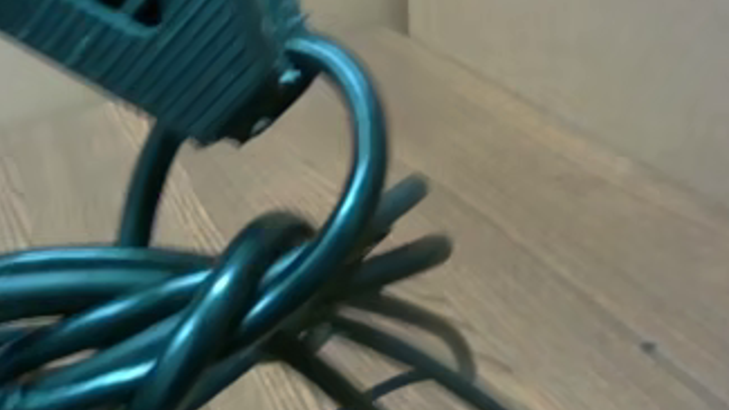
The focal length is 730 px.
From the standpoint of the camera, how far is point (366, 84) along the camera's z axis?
0.091 metres

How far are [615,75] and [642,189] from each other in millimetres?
116

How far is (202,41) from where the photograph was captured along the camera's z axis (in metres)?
0.089

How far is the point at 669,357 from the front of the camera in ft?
1.609

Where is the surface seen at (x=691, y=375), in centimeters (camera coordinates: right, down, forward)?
(20.7, 10.9, 47.6)

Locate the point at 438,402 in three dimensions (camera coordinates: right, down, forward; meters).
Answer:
(0.047, 0.128, 0.467)

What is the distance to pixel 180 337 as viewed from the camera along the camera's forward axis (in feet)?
0.278

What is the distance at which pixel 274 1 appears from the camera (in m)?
0.093

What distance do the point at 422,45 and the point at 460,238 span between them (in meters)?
0.454

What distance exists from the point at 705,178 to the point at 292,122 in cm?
42.4

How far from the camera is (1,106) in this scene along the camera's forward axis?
2.938ft

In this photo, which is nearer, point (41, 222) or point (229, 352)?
point (229, 352)

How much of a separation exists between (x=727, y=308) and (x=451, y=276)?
192 mm

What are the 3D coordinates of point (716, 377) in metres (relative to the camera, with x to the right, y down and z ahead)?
(0.221, 0.110, 0.473)

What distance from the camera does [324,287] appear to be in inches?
3.52

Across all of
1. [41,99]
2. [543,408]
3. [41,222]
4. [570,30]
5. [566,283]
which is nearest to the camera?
[543,408]

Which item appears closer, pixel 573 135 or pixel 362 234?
pixel 362 234

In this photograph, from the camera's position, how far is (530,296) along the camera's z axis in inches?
21.69

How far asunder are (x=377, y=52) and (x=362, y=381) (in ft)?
2.004

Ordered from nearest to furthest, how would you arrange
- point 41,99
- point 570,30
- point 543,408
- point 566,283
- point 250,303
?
1. point 250,303
2. point 543,408
3. point 566,283
4. point 570,30
5. point 41,99

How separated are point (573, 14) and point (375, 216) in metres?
0.705

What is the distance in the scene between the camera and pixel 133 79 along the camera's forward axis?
0.091 m

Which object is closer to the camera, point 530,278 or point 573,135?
point 530,278
